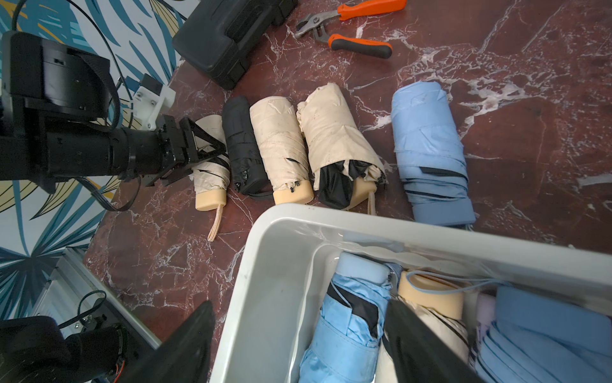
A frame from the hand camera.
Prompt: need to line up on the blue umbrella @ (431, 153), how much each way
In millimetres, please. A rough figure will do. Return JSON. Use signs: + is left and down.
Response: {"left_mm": -137, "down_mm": -18}

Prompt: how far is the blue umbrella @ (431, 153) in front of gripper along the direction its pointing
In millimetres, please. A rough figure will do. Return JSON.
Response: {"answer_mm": 159}

